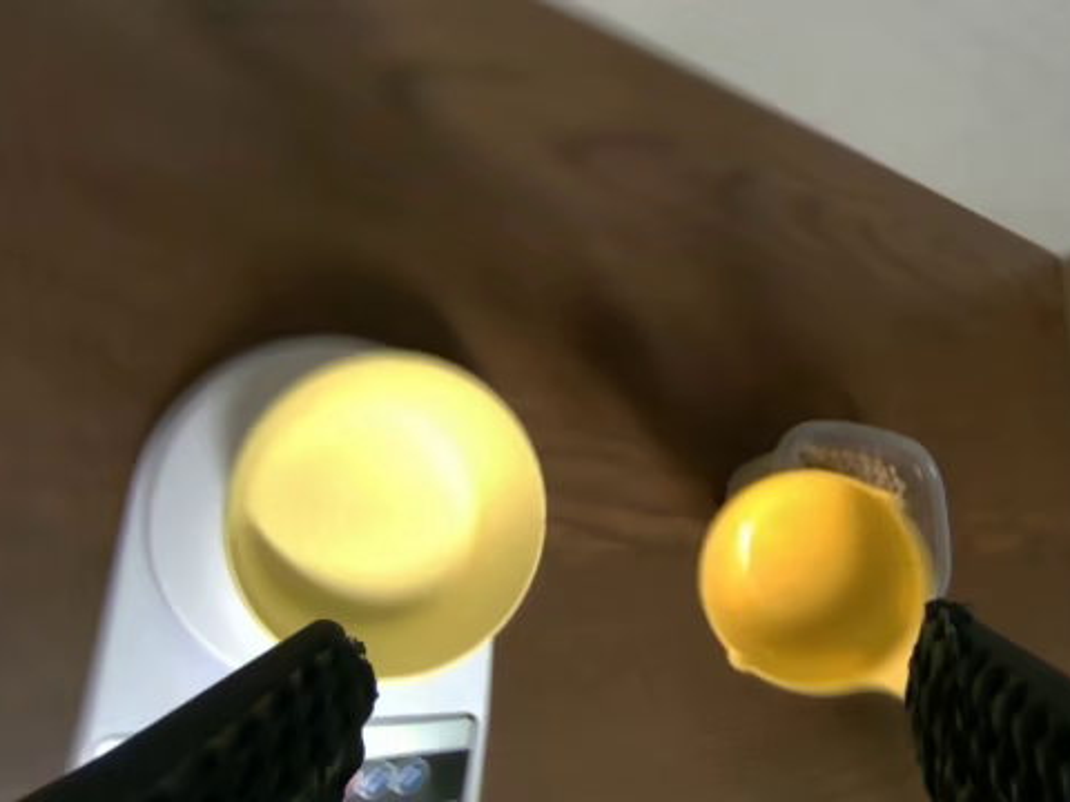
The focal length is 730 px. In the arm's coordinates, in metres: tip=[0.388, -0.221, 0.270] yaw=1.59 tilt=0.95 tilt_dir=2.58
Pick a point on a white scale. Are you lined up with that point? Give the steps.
White scale: pixel (181, 633)
Where the gripper would land if lowered vertically: (245, 625)
Offset right in the picture ≈ -0.025 m
Offset up in the picture ≈ -0.004 m
Picture right, in the arm's axes = (cos(yaw), sin(yaw)) = (cos(1.59), sin(1.59)) = (-0.019, 1.000)
Picture up, in the arm's axes = (-sin(yaw), cos(yaw)) = (-1.000, -0.019)
Move = offset right × picture right + offset up × picture up = -0.025 × (-0.019, 1.000) + (-0.004) × (-1.000, -0.019) = (0.004, -0.025) m
New position = tip + move = (0.388, -0.221) + (0.004, -0.025) = (0.392, -0.246) m
Length of the move = √(0.004² + (-0.025)²) = 0.025 m
Lined up (within 0.02 m)? 0.025 ≥ 0.02, so no
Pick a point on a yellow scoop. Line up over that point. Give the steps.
Yellow scoop: pixel (816, 578)
Where the gripper would land if lowered vertically: (245, 625)
Offset right in the picture ≈ 0.122 m
Offset up in the picture ≈ 0.017 m
Picture right, in the arm's axes = (cos(yaw), sin(yaw)) = (cos(1.59), sin(1.59)) = (-0.019, 1.000)
Picture up, in the arm's axes = (-sin(yaw), cos(yaw)) = (-1.000, -0.019)
Move = offset right × picture right + offset up × picture up = 0.122 × (-0.019, 1.000) + 0.017 × (-1.000, -0.019) = (-0.019, 0.122) m
New position = tip + move = (0.388, -0.221) + (-0.019, 0.122) = (0.369, -0.099) m
Length of the move = √((-0.019)² + 0.122²) = 0.123 m
Already lined up (within 0.02 m)? 0.123 ≥ 0.02, so no
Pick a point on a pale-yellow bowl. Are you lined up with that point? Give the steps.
Pale-yellow bowl: pixel (384, 526)
Where the gripper would land if lowered vertically: (245, 625)
Offset right in the picture ≈ 0.040 m
Offset up in the picture ≈ 0.040 m
Picture right, in the arm's axes = (cos(yaw), sin(yaw)) = (cos(1.59), sin(1.59)) = (-0.019, 1.000)
Picture up, in the arm's axes = (-sin(yaw), cos(yaw)) = (-1.000, -0.019)
Move = offset right × picture right + offset up × picture up = 0.040 × (-0.019, 1.000) + 0.040 × (-1.000, -0.019) = (-0.041, 0.039) m
New position = tip + move = (0.388, -0.221) + (-0.041, 0.039) = (0.347, -0.182) m
Length of the move = √((-0.041)² + 0.039²) = 0.057 m
Lined up (within 0.02 m)? 0.057 ≥ 0.02, so no
